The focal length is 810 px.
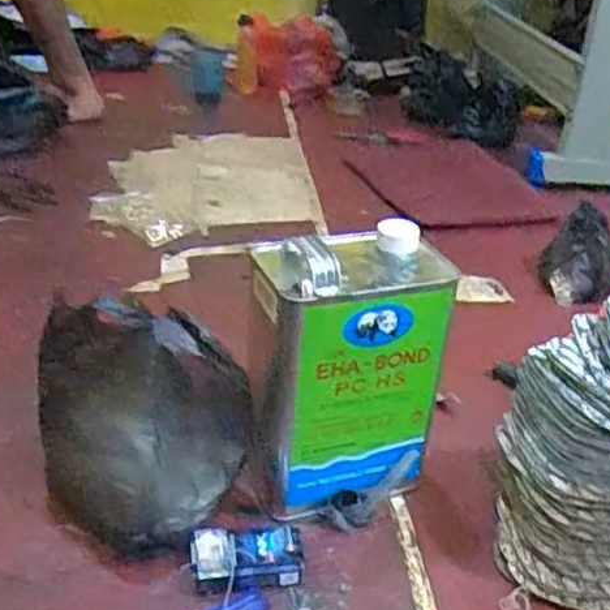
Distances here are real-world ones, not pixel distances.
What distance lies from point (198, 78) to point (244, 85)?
0.201m

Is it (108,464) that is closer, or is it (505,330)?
(108,464)

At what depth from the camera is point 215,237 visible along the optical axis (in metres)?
1.388

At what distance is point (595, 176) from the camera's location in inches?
69.70

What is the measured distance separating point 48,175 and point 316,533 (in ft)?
4.223

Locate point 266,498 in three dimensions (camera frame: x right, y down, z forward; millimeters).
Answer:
(-40, 201, 829)

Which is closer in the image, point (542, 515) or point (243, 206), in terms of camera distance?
point (542, 515)

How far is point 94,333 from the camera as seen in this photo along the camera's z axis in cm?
71.3

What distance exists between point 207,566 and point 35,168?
1323 millimetres

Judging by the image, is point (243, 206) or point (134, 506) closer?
point (134, 506)

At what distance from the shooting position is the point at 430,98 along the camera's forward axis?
8.375ft

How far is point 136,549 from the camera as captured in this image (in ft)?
2.405

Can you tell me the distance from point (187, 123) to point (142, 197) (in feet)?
4.192

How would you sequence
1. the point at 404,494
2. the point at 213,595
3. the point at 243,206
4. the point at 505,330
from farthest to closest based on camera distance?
the point at 243,206
the point at 505,330
the point at 404,494
the point at 213,595

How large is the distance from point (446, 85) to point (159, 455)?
79.14 inches

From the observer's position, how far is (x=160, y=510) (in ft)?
2.351

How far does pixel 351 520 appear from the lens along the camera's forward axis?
2.554 feet

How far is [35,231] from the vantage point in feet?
4.859

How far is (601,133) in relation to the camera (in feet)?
5.719

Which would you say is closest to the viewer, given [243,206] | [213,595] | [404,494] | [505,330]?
[213,595]

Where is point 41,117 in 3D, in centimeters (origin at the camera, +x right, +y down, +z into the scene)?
(-58.6, -41.3, 187.2)

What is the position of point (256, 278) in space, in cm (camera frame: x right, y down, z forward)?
(-4.2, -2.3, 71.0)

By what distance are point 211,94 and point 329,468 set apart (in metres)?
2.074
